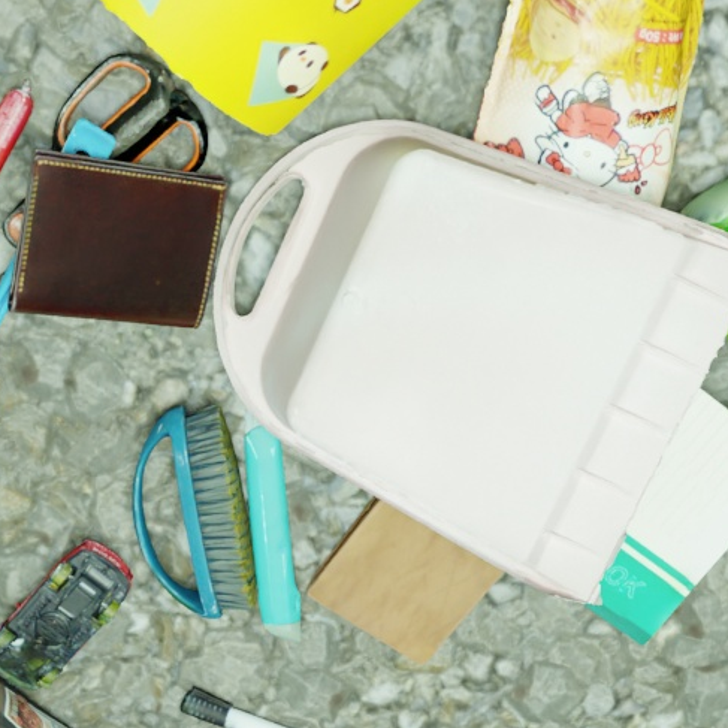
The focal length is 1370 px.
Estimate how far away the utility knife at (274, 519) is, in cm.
90.5
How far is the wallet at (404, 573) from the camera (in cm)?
91.2
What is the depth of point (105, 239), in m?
0.802
